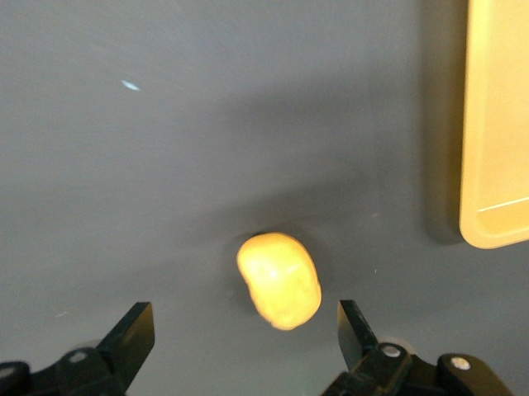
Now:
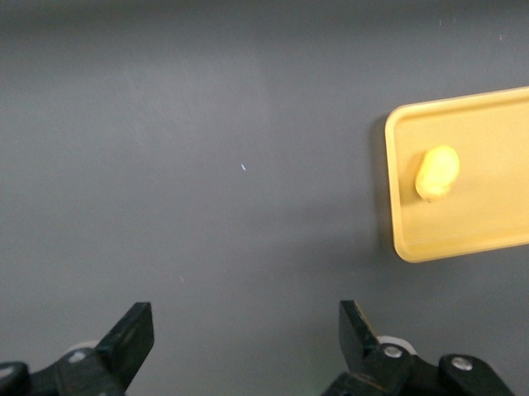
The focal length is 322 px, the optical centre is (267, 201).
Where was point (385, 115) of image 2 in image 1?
out of view
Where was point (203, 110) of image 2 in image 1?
out of view
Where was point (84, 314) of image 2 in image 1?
out of view
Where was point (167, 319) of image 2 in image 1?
hidden
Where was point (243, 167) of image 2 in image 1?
[130, 86]
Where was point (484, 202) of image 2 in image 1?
out of view
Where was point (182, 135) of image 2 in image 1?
out of view
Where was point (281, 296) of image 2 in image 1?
[250, 320]
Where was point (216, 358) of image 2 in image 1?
out of view
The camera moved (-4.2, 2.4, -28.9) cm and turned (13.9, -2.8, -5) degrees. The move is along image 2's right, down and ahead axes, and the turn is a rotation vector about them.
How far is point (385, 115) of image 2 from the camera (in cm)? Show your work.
In image 1: out of view, so can't triangulate
Depth by eye ≈ 53.0 cm
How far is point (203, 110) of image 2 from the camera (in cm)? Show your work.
In image 1: out of view, so can't triangulate
Depth by eye ≈ 51.5 cm
